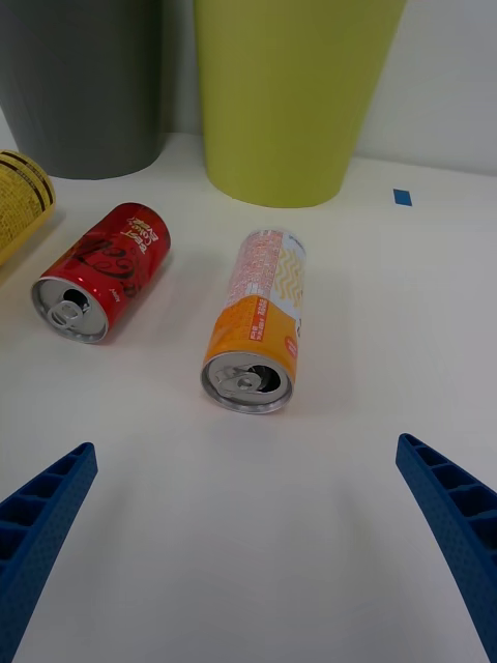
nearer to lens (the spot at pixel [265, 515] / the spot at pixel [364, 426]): The spot at pixel [265, 515]
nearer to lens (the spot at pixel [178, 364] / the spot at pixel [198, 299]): The spot at pixel [178, 364]
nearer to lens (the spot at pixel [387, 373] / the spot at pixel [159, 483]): The spot at pixel [159, 483]
